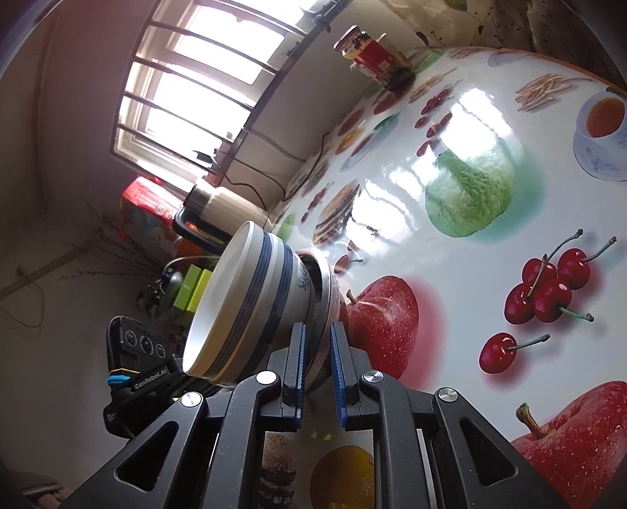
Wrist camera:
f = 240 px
deeper object, the cream kettle @ (230,207) vs the metal plate @ (327,290)	cream kettle
point (351,85) camera distance (cm)	53.6
range to point (326,153) (cm)	52.6
point (325,232)-point (139,336) closer to camera	point (139,336)
point (427,430) depth (cm)	5.9
nearer the camera, point (458,130) or point (382,120)	point (458,130)
